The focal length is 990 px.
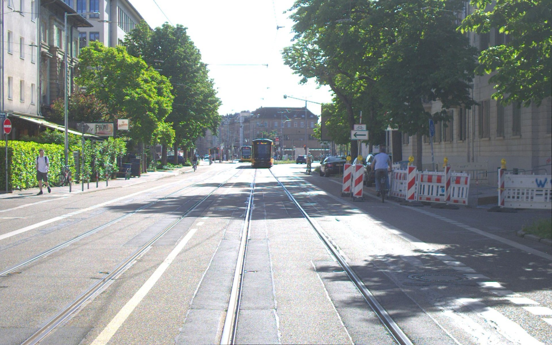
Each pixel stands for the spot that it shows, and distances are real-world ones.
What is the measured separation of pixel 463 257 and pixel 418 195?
1586 centimetres

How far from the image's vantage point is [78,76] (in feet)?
262

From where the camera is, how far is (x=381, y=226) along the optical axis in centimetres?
2077

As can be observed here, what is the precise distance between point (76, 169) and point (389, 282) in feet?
122

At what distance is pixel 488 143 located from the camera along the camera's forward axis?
45256 mm

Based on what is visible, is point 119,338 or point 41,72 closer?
point 119,338

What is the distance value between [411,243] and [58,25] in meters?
62.1

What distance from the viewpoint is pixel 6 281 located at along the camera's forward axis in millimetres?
12159

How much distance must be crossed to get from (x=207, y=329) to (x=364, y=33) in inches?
1319

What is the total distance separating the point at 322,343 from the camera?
809cm

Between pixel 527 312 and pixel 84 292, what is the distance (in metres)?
4.81

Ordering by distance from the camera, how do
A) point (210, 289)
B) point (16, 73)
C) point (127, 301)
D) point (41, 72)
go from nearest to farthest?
point (127, 301) → point (210, 289) → point (16, 73) → point (41, 72)

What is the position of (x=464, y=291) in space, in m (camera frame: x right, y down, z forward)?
(2.17, 1.39, 11.24)

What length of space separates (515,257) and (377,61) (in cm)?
2730

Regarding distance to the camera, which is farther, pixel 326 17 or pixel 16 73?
pixel 16 73

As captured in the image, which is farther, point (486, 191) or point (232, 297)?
point (486, 191)

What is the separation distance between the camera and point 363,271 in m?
13.1

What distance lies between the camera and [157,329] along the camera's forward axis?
866cm

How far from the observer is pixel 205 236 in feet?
59.8

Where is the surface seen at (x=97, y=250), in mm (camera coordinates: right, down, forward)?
(-2853, 1297, 15852)

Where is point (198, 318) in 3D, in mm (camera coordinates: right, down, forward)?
(-702, 1380, 9164)

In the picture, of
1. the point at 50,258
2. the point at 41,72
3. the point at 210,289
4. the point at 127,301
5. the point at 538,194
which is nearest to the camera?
the point at 127,301

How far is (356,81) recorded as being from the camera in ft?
169
